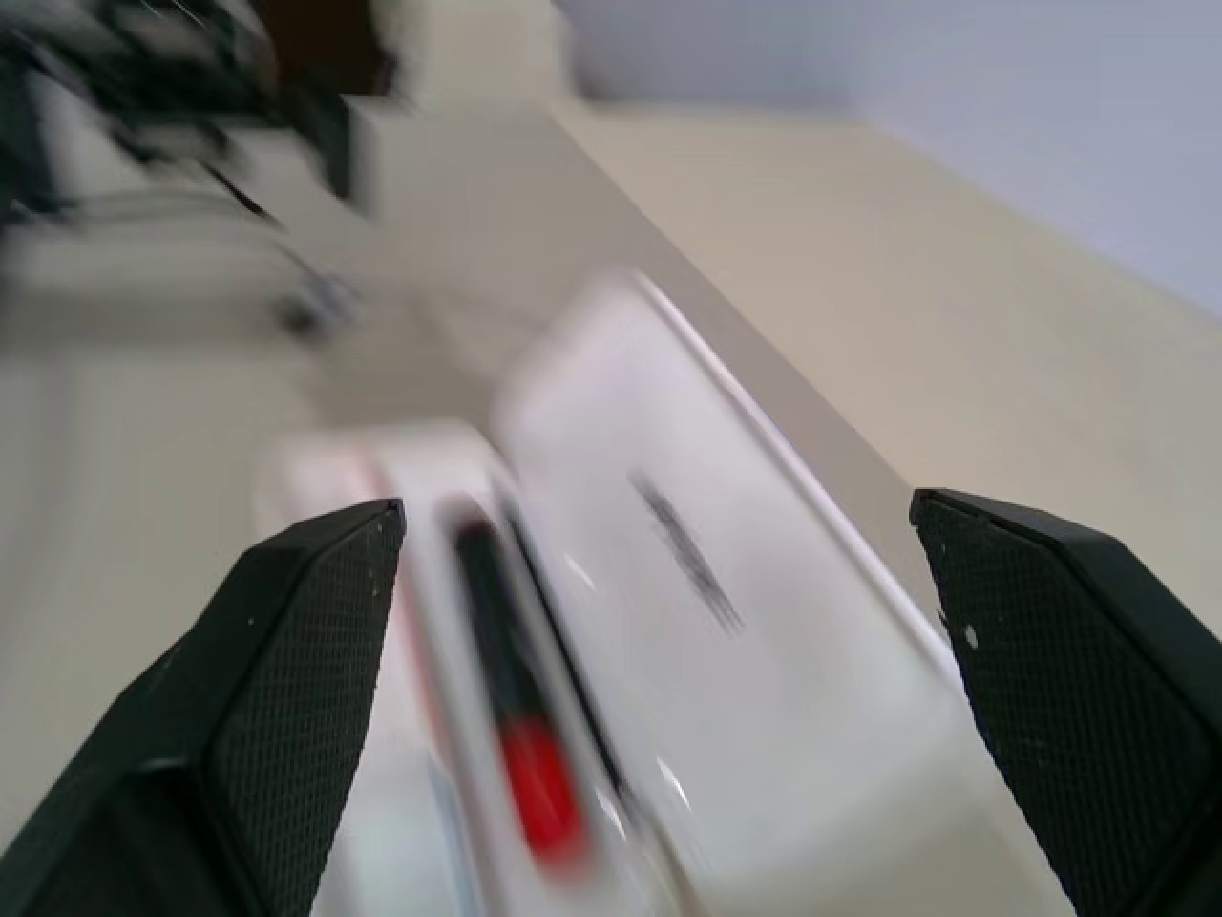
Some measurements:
the red cap at (548, 812) actual length: 0.039 metres
estimated width of the red cap at (548, 812): 0.016 metres
the red cap at (548, 812) distance to camera: 0.214 metres
